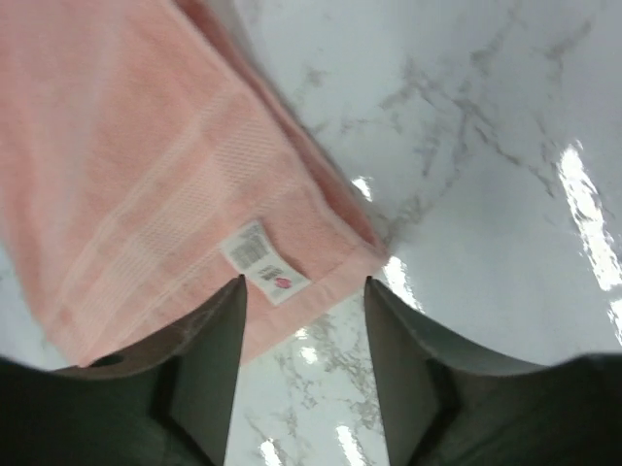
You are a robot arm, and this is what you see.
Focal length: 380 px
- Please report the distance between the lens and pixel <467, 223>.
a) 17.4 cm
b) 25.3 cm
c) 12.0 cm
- a
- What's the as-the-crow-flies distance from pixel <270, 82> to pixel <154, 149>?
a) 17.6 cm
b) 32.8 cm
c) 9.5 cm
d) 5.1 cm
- c
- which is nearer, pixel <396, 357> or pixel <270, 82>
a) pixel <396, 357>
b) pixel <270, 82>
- a
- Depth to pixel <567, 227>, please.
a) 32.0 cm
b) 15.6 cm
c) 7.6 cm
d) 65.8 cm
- b
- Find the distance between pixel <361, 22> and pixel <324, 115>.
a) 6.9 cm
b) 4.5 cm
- b
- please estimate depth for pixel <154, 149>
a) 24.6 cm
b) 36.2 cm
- a
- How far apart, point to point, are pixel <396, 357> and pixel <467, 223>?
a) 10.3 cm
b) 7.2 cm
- a
